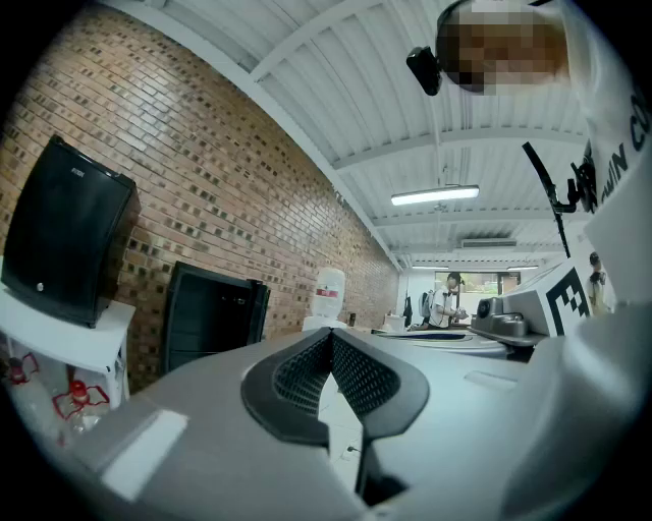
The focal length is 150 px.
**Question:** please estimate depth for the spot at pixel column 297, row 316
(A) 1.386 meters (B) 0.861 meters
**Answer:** A

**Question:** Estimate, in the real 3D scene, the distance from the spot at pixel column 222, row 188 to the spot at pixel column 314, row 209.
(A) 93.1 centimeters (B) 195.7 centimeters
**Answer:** A

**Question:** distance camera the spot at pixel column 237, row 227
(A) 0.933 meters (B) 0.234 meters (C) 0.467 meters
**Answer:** A

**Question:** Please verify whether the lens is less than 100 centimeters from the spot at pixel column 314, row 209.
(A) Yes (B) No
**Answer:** B

